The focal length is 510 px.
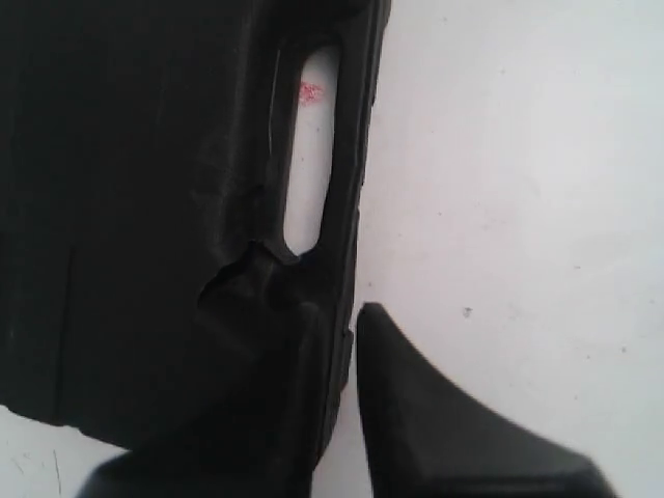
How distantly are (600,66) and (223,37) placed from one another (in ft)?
0.514

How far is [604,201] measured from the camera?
0.720 ft

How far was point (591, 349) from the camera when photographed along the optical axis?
222 mm

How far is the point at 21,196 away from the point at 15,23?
0.074m

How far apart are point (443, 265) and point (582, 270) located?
0.191 feet

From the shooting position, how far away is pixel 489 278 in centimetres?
23.1

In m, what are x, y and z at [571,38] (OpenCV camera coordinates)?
(0.103, -0.081, 0.221)

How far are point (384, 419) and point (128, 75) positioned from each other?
0.183 meters

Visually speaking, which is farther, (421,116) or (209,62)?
(421,116)

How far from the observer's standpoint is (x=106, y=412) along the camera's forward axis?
8.46 inches

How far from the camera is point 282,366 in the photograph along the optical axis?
0.087 metres

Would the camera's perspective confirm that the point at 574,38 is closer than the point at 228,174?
No

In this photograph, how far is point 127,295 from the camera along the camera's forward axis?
0.683 feet

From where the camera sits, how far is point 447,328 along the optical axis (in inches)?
9.29

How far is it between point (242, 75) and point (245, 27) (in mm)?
18

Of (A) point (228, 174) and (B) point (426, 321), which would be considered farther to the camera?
(B) point (426, 321)

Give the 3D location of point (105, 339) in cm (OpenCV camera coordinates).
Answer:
(-9.3, 4.6, 21.2)

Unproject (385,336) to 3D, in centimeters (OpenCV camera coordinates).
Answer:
(1.0, 2.1, 9.8)

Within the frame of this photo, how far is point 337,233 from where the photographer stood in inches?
8.17

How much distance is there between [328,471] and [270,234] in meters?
0.125

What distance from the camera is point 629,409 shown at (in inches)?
8.64
